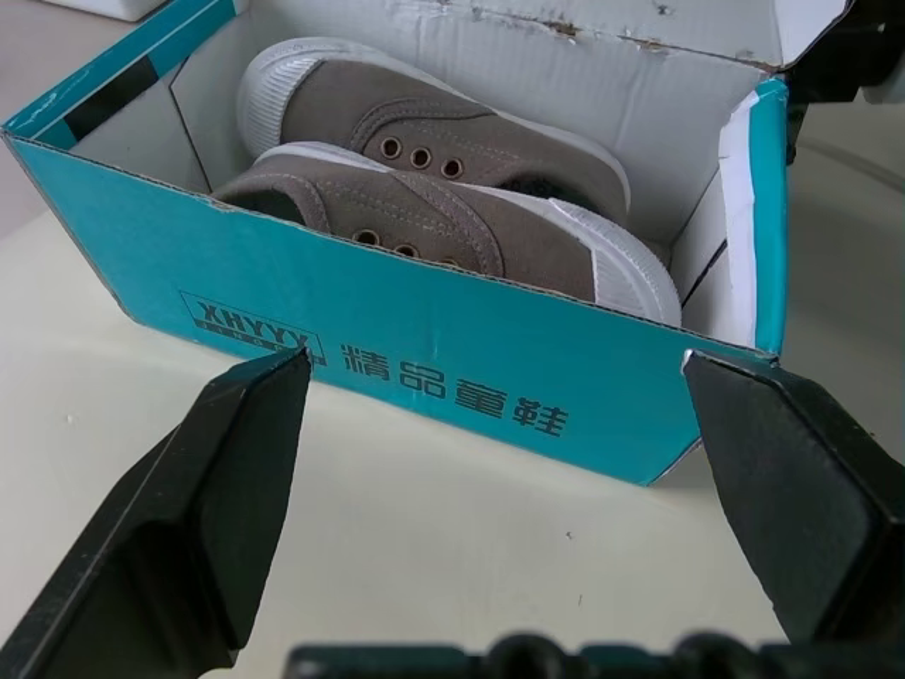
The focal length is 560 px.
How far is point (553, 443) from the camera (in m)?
0.188
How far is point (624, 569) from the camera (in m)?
0.175
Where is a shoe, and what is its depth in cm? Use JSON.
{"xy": [328, 91], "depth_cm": 21.7}
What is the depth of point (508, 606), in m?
0.168
